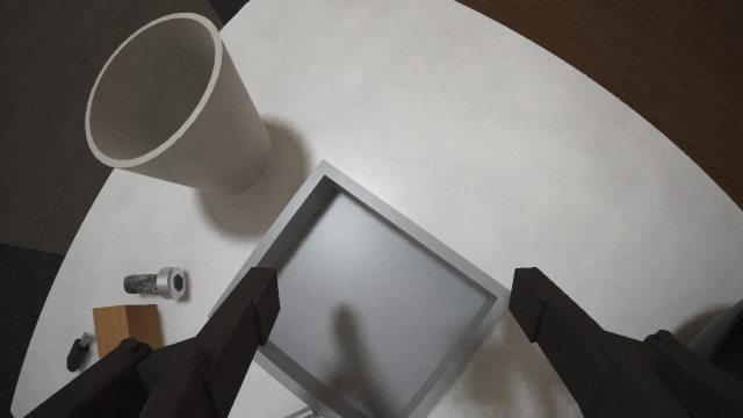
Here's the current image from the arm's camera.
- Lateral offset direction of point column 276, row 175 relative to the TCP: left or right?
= left
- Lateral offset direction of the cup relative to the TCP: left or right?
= left
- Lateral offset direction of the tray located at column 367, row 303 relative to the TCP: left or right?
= left
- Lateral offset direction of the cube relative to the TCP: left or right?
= left
